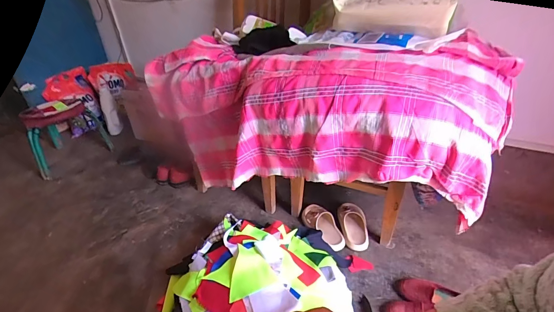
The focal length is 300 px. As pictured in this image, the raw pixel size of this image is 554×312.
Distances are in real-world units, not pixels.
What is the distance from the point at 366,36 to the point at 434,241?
739 mm

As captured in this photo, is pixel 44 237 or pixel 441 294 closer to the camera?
pixel 441 294

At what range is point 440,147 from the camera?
2.308 feet

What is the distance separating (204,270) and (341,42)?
2.500 feet

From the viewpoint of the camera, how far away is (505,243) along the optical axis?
41.20 inches

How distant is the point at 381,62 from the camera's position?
2.579 ft

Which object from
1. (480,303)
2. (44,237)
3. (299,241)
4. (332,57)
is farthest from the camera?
(44,237)

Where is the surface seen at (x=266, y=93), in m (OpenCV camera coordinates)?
(-0.031, -0.179, 0.868)

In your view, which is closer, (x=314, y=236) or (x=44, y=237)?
(x=314, y=236)

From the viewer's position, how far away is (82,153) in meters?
1.603

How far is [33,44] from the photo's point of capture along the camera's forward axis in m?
1.622

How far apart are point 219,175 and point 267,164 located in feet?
1.006

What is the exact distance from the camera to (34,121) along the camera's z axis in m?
1.410

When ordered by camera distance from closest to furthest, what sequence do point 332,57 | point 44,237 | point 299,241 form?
point 332,57 → point 299,241 → point 44,237

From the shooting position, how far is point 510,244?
1.037m

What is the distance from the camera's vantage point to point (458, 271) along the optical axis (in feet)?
3.187

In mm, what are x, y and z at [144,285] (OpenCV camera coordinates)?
(-423, 412, 970)

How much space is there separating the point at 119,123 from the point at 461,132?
1.788 meters

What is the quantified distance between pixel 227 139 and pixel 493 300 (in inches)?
35.39

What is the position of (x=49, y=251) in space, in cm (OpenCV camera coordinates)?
(-83.1, 34.9, 111.2)

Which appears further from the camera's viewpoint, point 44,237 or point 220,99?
point 44,237

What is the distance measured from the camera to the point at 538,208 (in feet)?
3.721

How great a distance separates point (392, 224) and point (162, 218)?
0.864 meters
